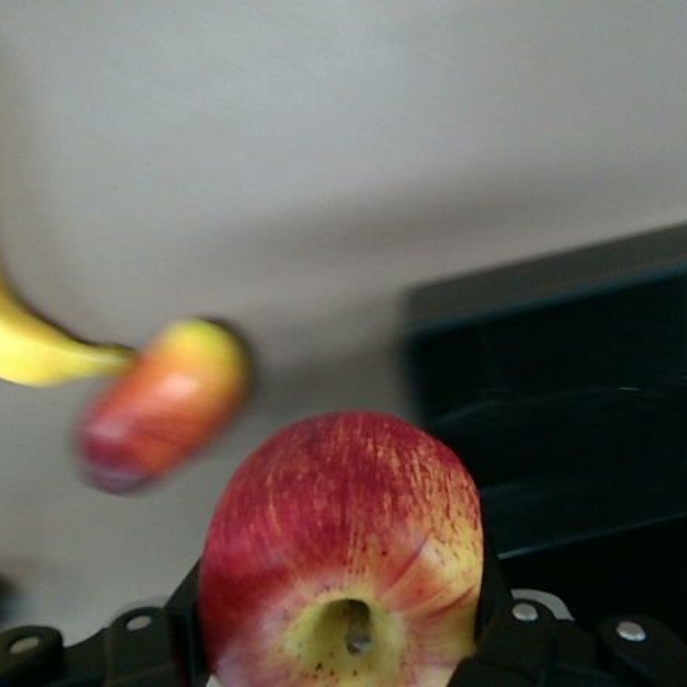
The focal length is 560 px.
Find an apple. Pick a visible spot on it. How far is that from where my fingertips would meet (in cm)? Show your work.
Where the fingertips would meet: at (351, 559), depth: about 16.4 cm
Apple: at (342, 558), depth: about 10.6 cm
Forward = object depth - fingertip depth = 10.6 - 16.4 = -5.8 cm
Right of the fingertips: about 0.2 cm
Down from the fingertips: about -2.2 cm
Total distance = sqrt(forward^2 + right^2 + down^2) = sqrt((-5.8)^2 + 0.2^2 + (-2.2)^2) = 6.2 cm
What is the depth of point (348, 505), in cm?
11.0
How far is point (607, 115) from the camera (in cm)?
31.4
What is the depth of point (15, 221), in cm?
31.3
